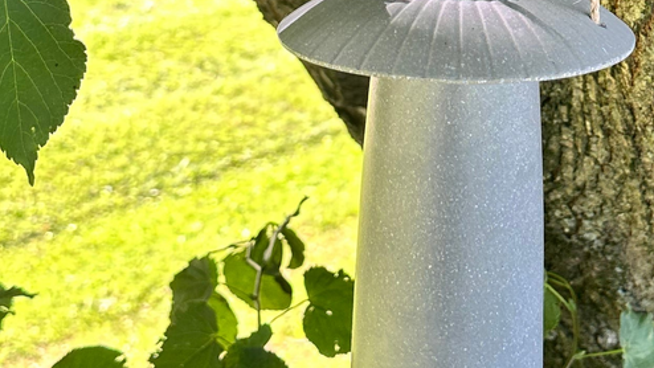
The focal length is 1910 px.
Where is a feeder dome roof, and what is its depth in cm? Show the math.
Pixel: (454, 25)
Edges: (281, 25), (633, 33)
Size in pixels = √((633 - 281)² + (33 - 25)²) = 352 px
Actual size ≈ 12.2 cm
Depth = focal length × actual size / size in pixels = 1910 × 12.2 / 352 = 66.2 cm
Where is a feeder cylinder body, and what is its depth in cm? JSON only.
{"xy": [448, 281], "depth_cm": 76.0}
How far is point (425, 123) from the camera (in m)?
0.750
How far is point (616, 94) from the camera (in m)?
0.894
